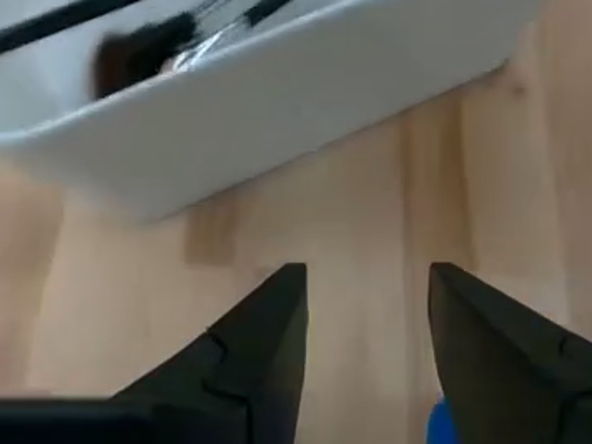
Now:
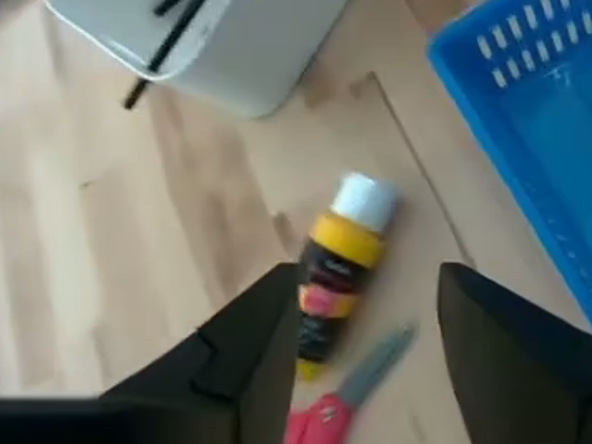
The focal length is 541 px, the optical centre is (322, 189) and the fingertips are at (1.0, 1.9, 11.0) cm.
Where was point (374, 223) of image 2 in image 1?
out of view
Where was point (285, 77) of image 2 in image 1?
[188, 191]
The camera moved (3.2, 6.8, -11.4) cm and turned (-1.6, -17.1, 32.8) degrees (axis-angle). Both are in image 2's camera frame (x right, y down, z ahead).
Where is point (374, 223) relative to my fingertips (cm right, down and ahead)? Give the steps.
In image 1: out of view, so can't triangulate
Estimated depth: about 24.7 cm
Right of the camera = (x - centre x) * depth / focal length = (374 - 322) * 24.7 / 541 = 2.4 cm
Down from the camera = (y - centre y) * depth / focal length = (223 - 189) * 24.7 / 541 = 1.6 cm
From the fingertips = (right, down, depth) - fingertips = (2.4, 1.6, 24.7) - (1.0, 1.9, 11.0) = (1.4, -0.3, 13.7) cm
Between the fingers? no
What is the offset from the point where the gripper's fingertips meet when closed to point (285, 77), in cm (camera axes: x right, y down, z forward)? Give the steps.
In image 1: (188, 191)
Lens distortion: small
Corrected for the turn = (188, 191) rotated by (1.6, 17.1, -32.8) degrees = (361, 203)
Parallax in y = 203 - 77 = 126 px
Pixels from centre = 203 - 189 = 14 px
Depth = (focal length * move down - pixels from centre * move ahead) / parallax = (541 * 6.8 - 14 * (-11.4)) / 126 = (3678.8 - (-159.6)) / 126 = 3838.4 / 126 = 30.5 cm
Right of the camera = (x - centre x) * depth / focal length = (285 - 322) * 30.5 / 541 = -2.1 cm
Down from the camera = (y - centre y) * depth / focal length = (77 - 189) * 30.5 / 541 = -6.3 cm
From the fingertips = (right, down, depth) - fingertips = (-2.1, -6.3, 30.5) - (1.0, 1.9, 11.0) = (-3.1, -8.2, 19.5) cm
Between the fingers? no
